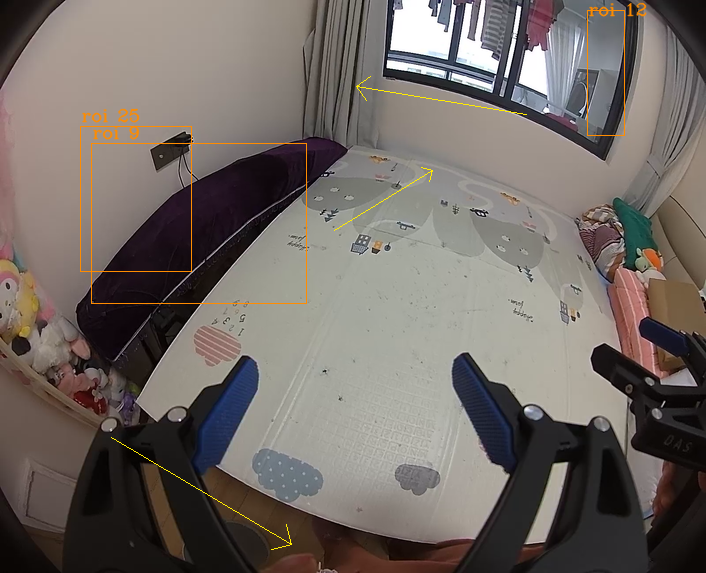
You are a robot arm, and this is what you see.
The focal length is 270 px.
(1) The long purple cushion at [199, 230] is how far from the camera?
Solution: 75.0 cm
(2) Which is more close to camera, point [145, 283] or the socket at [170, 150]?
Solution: point [145, 283]
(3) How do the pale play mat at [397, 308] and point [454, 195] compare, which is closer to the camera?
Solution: the pale play mat at [397, 308]
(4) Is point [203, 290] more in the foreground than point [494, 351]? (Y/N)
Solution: N
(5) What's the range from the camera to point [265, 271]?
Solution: 81.9 cm
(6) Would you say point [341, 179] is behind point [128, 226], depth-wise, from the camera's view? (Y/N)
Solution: Y
